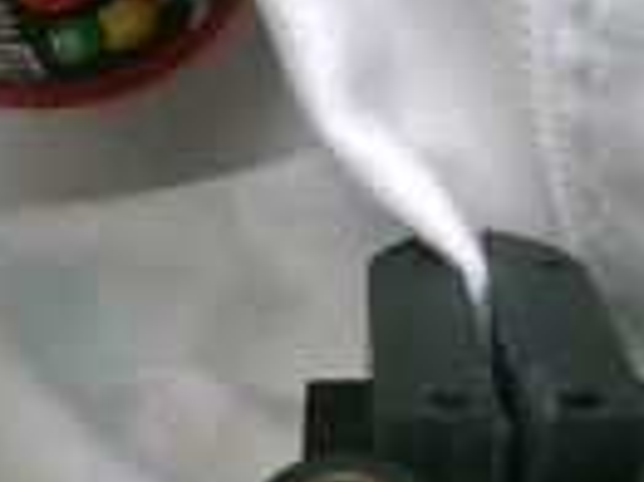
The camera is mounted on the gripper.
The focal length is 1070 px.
1. Need depth of pixel (420, 105) from the camera. Round it. Reply in plain English.
Estimated at 10 cm.
2. Checking: how far is pixel (159, 86) from pixel (420, 105)? Round it. Reply in plain English.
Around 8 cm, point to point.
3. Depth reading at pixel (425, 307)? Round it. Reply in plain English.
9 cm or so.
4. Is pixel (159, 86) at a shallower depth than pixel (494, 51)? True or false?
False
5. I want to know how far pixel (125, 213) is from the camera. Round it. Reply in plain English.
Looks like 16 cm.
6. Which sits closer to the camera, pixel (179, 115) or pixel (626, 179), in this frame? Reply in plain English.
It looks like pixel (626, 179) is nearer.
7. Q: distance between pixel (125, 213) and pixel (494, 51)? Round it. Reply in plain English.
Roughly 8 cm.
8. Estimate how far pixel (179, 115) lies from pixel (626, 179) in the physical scene. Round it. Reply in plain English.
My estimate is 9 cm.
